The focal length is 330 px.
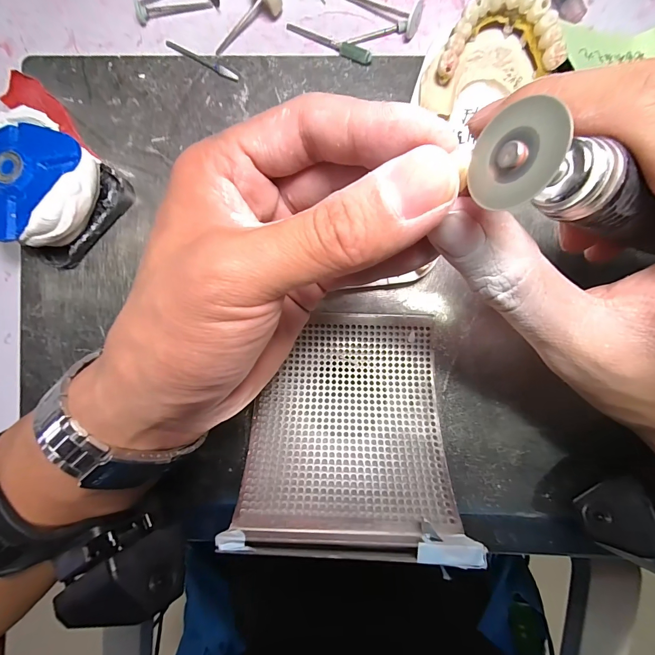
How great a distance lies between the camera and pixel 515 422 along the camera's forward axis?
19.5 centimetres

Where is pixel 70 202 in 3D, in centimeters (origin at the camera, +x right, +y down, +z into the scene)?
(-13.0, -6.3, 16.9)

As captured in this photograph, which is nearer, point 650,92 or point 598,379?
point 650,92

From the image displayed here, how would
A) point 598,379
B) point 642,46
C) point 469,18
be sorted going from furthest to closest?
point 642,46 > point 469,18 > point 598,379

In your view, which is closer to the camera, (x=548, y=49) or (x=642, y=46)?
(x=548, y=49)

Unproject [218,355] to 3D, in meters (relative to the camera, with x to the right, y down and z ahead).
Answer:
(-0.031, 0.008, 0.095)

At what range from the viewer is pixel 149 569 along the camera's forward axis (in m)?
0.141

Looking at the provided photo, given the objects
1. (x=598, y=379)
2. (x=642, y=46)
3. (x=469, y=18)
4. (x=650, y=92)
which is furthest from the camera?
(x=642, y=46)

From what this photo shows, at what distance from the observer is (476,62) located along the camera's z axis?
0.176 meters

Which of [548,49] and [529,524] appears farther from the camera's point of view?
[529,524]

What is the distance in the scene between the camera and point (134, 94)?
0.200 meters

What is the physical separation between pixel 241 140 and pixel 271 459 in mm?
137

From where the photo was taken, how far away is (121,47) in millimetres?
199

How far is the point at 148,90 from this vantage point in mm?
199

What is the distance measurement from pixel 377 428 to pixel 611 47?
0.825ft

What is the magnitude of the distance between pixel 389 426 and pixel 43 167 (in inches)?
8.90

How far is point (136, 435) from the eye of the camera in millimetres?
115

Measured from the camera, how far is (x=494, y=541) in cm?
20.4

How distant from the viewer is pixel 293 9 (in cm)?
19.5

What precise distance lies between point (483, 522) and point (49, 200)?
297 millimetres

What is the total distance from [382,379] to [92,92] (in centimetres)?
24.1

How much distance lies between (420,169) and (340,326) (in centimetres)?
11.9

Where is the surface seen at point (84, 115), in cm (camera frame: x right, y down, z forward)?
(-14.6, -12.7, 20.0)
